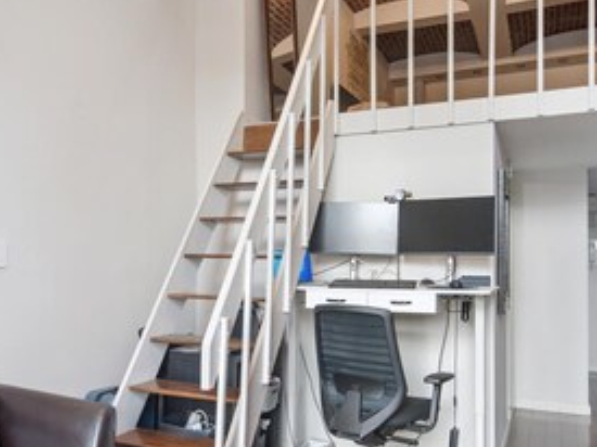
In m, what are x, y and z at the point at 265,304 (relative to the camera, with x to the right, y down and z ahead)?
(-0.17, 0.42, 3.01)

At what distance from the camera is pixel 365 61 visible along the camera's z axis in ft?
17.9

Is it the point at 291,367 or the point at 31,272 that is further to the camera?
the point at 291,367

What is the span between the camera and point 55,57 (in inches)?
125

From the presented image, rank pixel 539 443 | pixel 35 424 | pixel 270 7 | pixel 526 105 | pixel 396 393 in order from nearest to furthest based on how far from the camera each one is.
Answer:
pixel 35 424 < pixel 396 393 < pixel 526 105 < pixel 539 443 < pixel 270 7

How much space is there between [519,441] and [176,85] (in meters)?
3.54

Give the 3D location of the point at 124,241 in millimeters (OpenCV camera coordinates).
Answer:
(-1062, 123, 3599)

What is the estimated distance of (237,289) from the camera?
373 centimetres

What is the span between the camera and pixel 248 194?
13.8 ft

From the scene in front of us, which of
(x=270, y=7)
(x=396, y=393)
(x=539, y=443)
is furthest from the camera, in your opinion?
(x=270, y=7)

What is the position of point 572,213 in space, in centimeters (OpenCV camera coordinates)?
(227, -5, 521)

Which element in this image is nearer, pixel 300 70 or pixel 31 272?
pixel 31 272

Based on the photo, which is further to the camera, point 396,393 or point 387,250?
point 387,250

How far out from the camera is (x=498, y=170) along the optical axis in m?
3.79

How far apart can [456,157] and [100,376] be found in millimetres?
2437

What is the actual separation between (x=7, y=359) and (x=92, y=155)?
123cm

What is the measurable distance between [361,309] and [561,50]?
4.03m

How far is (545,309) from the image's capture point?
529 centimetres

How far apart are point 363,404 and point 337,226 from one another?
1238 mm

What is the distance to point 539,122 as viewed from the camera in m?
3.68

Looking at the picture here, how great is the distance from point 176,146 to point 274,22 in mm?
1719

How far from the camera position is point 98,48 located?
139 inches

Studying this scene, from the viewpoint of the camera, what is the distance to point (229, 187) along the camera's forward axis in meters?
4.12
